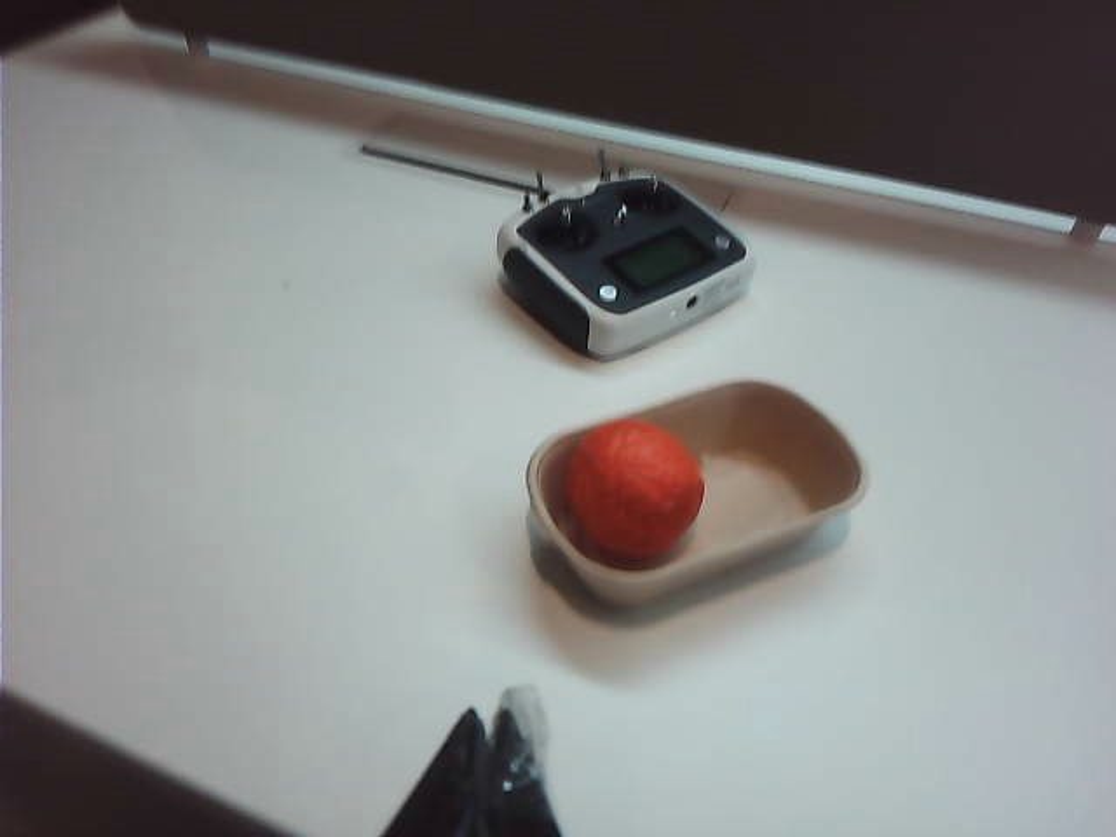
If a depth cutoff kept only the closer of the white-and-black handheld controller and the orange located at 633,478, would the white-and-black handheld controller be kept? no
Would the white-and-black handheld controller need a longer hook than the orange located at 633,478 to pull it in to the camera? yes
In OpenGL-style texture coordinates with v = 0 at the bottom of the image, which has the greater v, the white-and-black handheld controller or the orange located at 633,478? the white-and-black handheld controller
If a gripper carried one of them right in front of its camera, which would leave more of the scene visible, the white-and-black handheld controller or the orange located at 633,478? the orange
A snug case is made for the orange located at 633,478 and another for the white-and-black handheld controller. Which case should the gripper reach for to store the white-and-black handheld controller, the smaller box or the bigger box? the bigger box
